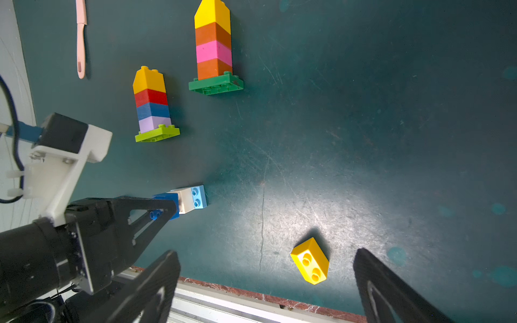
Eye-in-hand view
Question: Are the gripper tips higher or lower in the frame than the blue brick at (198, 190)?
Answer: Lower

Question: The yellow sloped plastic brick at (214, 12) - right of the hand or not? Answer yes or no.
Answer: No

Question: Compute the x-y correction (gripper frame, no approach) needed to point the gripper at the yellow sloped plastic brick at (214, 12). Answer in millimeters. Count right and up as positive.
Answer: [-59, 136]

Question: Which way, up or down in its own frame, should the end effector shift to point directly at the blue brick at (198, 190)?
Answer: down

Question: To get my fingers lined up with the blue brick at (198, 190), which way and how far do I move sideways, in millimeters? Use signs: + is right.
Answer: -98

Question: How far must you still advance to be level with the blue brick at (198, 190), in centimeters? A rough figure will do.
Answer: 16

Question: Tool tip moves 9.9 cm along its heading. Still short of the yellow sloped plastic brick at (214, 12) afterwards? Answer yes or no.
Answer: Yes

